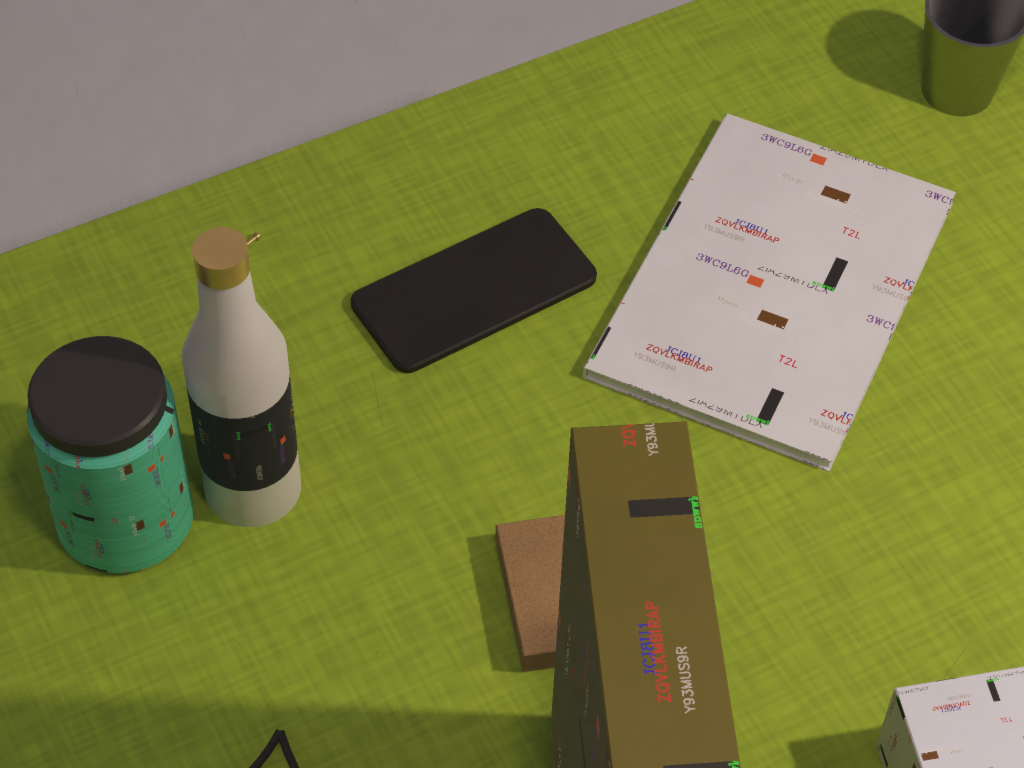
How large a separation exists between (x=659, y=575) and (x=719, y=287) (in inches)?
19.63

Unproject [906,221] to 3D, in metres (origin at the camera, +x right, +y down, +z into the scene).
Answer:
(0.267, -0.110, 1.495)

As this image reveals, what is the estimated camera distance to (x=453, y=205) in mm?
1512

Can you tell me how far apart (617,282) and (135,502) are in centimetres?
37.7

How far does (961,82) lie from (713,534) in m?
0.40

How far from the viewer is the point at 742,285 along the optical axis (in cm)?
145.9

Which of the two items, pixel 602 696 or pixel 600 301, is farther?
pixel 600 301

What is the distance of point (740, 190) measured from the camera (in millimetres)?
1509

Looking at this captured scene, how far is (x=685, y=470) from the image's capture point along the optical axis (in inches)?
40.22

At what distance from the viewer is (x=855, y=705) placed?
128.9 centimetres

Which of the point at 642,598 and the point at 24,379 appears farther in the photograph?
the point at 24,379

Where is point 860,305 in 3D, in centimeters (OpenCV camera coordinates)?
(22.9, -5.2, 145.1)

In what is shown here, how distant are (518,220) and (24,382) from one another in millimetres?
345

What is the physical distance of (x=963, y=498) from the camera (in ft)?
4.51

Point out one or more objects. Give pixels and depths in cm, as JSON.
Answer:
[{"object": "jar", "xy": [110, 453], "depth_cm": 123.3}, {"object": "book", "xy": [772, 290], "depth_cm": 145.7}]

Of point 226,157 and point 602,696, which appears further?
point 226,157

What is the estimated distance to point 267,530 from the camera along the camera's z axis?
1.35 meters

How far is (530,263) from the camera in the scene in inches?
57.94
